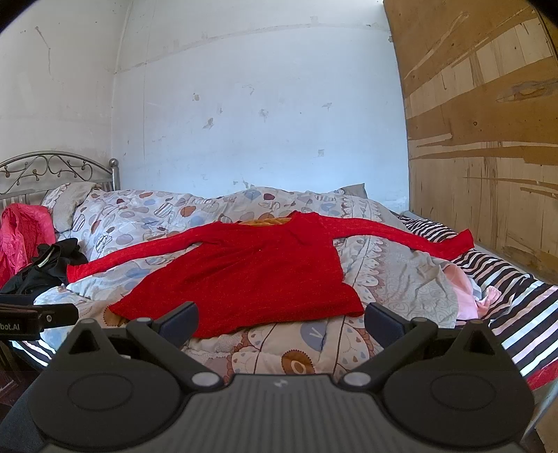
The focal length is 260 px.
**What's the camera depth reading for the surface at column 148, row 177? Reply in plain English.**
The z-distance from the camera to the surface at column 148, row 177 is 1.79 m.

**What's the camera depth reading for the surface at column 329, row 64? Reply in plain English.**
The z-distance from the camera to the surface at column 329, row 64 is 1.42 m.

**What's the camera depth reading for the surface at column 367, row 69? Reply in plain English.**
The z-distance from the camera to the surface at column 367, row 69 is 1.39 m.

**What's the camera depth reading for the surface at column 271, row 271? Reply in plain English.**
The z-distance from the camera to the surface at column 271, row 271 is 0.43 m.

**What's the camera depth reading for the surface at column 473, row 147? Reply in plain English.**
The z-distance from the camera to the surface at column 473, row 147 is 0.74 m.

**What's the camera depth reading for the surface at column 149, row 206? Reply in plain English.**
The z-distance from the camera to the surface at column 149, row 206 is 0.92 m.

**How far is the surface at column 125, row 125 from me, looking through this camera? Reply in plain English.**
The surface at column 125, row 125 sits 1.70 m from the camera.

